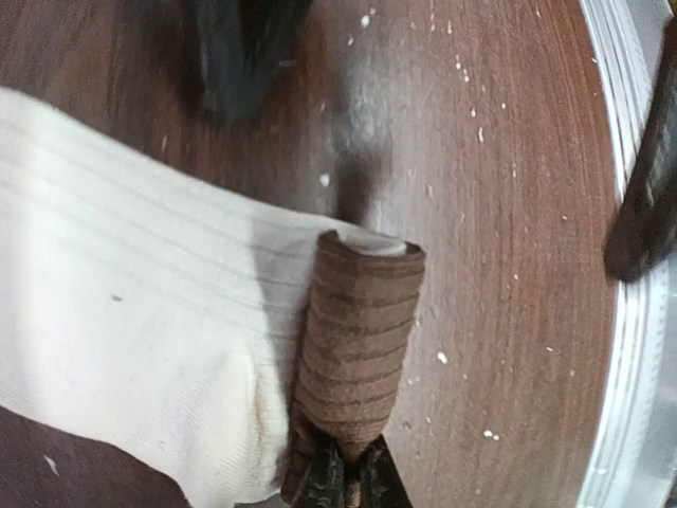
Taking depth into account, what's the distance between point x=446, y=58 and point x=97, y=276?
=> 137 millimeters.
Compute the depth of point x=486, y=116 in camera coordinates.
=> 128 millimeters.
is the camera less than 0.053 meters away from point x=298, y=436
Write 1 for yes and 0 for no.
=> 0
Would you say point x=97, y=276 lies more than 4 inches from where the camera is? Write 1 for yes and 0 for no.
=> 0
